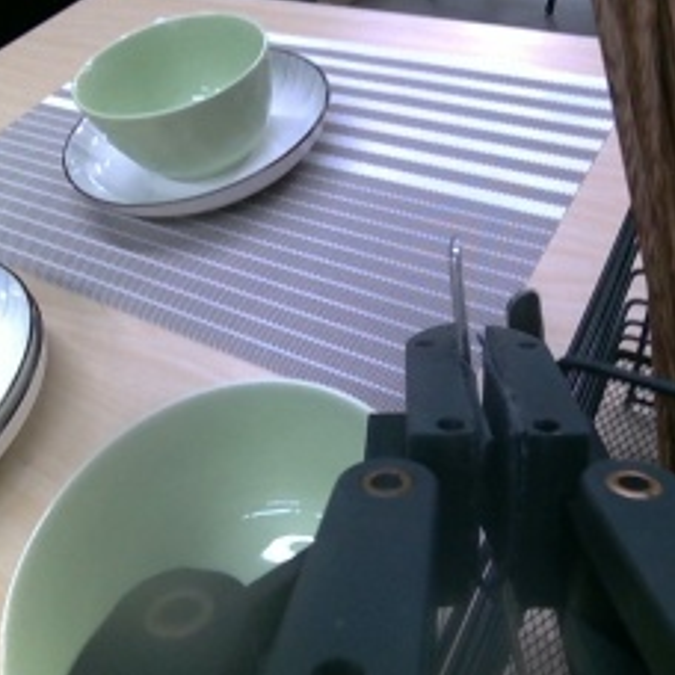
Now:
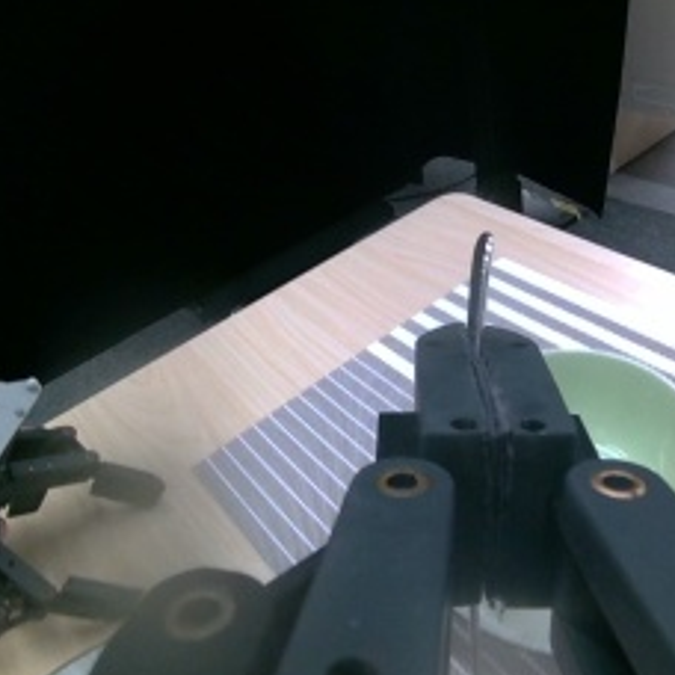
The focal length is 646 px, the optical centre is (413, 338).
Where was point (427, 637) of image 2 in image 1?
on the gripper
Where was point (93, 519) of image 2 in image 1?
out of view
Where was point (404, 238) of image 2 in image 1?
[68, 22]
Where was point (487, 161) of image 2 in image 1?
hidden
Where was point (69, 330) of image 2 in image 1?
out of view
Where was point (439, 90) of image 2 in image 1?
out of view
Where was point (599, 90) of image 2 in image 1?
out of view
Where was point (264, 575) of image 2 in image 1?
out of view
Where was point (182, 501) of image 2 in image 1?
out of view
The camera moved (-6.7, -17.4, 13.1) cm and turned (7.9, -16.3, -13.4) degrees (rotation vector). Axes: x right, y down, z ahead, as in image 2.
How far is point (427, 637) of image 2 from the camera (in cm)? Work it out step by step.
Same point in image 1: it moves with the camera, so can't triangulate
Depth by eye ≈ 4.9 cm
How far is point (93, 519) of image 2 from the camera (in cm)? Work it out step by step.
Same point in image 1: out of view, so can't triangulate
Depth by eye ≈ 41.0 cm
